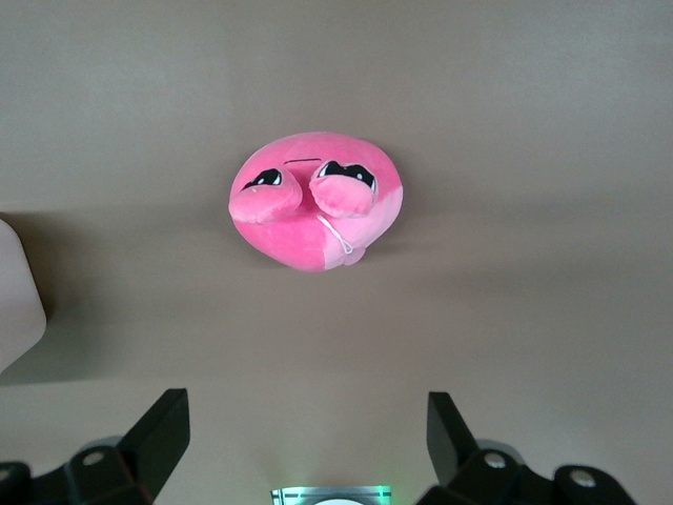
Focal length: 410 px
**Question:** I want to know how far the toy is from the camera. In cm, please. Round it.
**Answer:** The camera is 36 centimetres from the toy.

